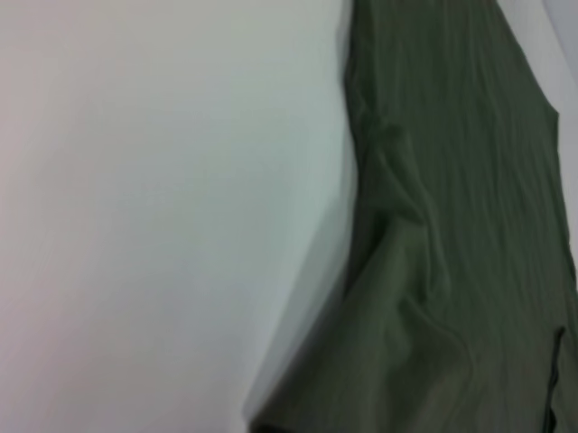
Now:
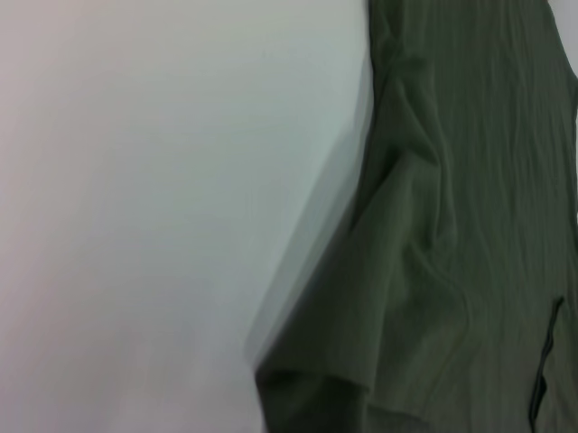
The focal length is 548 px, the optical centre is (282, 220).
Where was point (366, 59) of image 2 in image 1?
[347, 132]
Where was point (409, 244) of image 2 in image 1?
[405, 301]
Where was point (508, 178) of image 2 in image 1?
[495, 217]
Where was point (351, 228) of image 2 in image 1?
[348, 293]
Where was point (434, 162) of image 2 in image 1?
[420, 222]
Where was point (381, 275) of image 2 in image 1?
[380, 337]
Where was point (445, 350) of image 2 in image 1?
[450, 399]
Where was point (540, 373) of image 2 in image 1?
[548, 408]
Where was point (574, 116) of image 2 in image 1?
[556, 145]
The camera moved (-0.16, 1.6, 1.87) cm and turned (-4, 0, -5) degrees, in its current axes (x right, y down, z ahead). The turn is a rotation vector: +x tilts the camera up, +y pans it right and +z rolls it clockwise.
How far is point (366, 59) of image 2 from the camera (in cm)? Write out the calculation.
Same point in image 1: (347, 132)
Lens distortion: small
Without the rotation = (347, 132) rotated by (4, 0, 5) degrees = (357, 98)
Parallax in y = 98 - 59 = 39 px
Pixels from centre = 98 - 220 = -122 px
Depth = (focal length * move down - pixels from centre * move ahead) / parallax = (548 * 1.6 - (-122) * 1.87) / 39 = (876.8 - (-228.14)) / 39 = 1104.94 / 39 = 28.3 cm
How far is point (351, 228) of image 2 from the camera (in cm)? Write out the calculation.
Same point in image 1: (348, 293)
Lens distortion: small
Without the rotation = (348, 293) rotated by (4, 0, 5) degrees = (343, 260)
Parallax in y = 260 - 228 = 32 px
Pixels from centre = 260 - 220 = 40 px
Depth = (focal length * move down - pixels from centre * move ahead) / parallax = (548 * 1.6 - 40 * 1.87) / 32 = (876.8 - 74.8) / 32 = 802 / 32 = 25.1 cm
